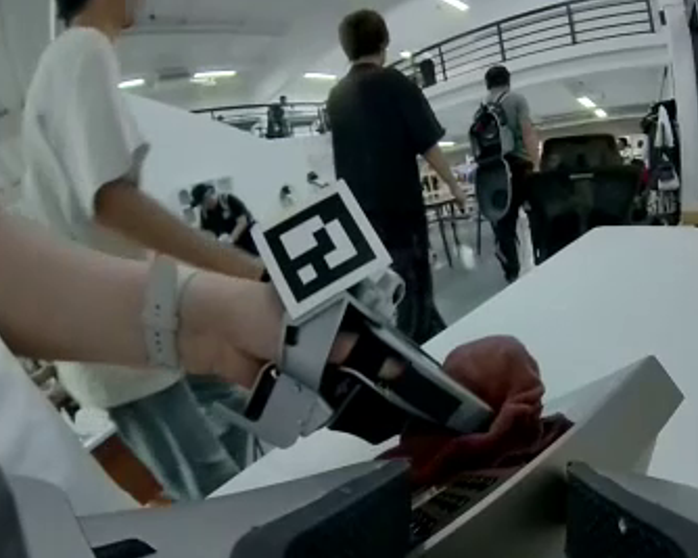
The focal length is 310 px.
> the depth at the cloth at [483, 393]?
19.1 cm
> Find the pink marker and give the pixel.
no pink marker in view
